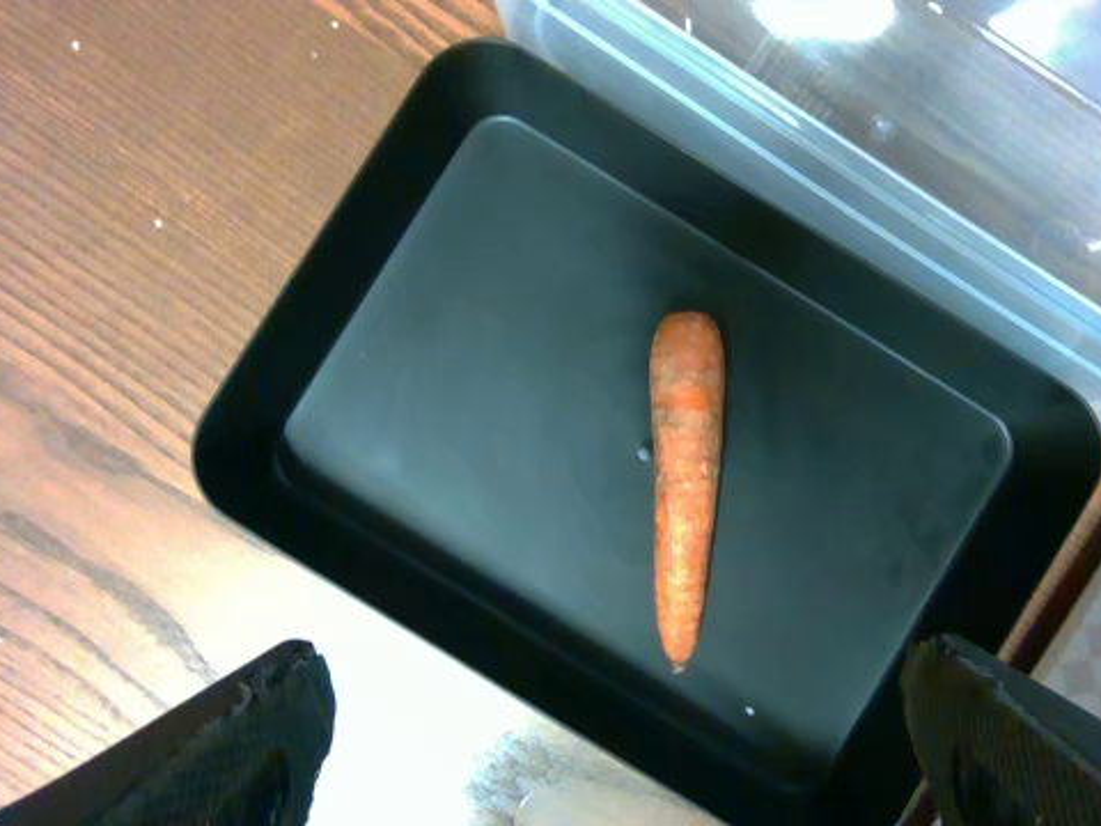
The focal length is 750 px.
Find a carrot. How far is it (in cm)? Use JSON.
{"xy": [686, 359], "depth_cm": 26.2}
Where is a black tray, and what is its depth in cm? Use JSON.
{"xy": [420, 439], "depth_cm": 28.5}
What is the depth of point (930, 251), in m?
0.211
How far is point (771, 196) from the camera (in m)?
0.242
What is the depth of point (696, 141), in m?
0.239
